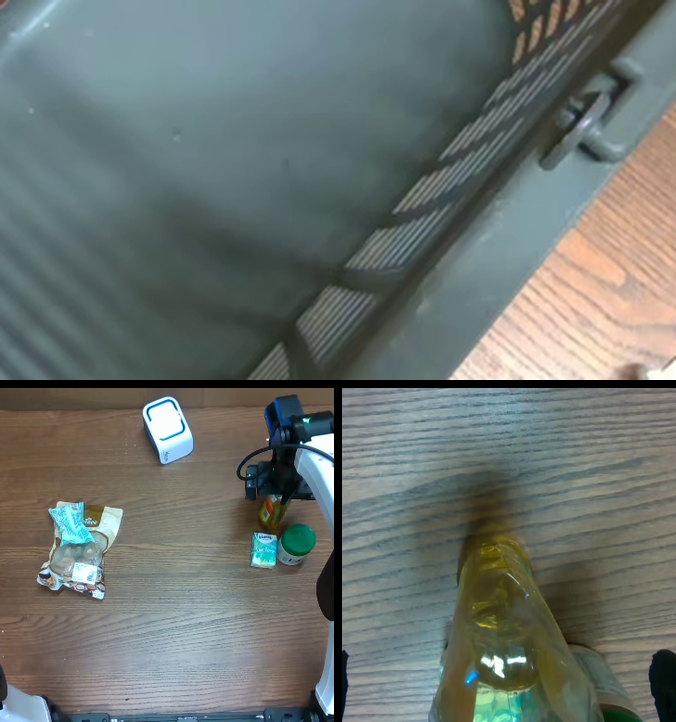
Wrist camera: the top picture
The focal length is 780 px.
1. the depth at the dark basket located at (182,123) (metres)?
0.435 metres.
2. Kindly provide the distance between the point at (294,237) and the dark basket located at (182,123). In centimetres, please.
Approximately 9.0 centimetres.
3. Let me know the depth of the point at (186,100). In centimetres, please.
That's 43.7 centimetres.
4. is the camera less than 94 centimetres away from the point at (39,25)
yes
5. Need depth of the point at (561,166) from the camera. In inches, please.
Roughly 5.7 inches from the viewpoint.
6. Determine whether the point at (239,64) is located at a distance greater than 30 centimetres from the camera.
yes
